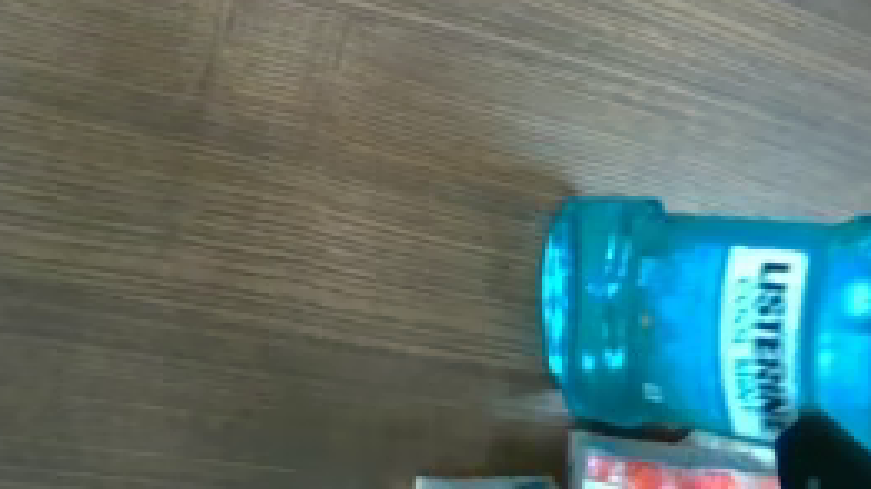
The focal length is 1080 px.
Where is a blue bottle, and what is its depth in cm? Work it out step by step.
Location: (733, 324)
Edges: (757, 439), (771, 220)
Size in pixels = √((771 - 757)² + (439 - 220)²) = 219 px
Real size ≈ 6.1 cm
Distance = focal length × real size / size in pixels = 1080 × 6.1 / 219 = 30.1 cm
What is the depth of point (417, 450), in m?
0.372
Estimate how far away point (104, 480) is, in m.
0.335
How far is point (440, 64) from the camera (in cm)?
35.4
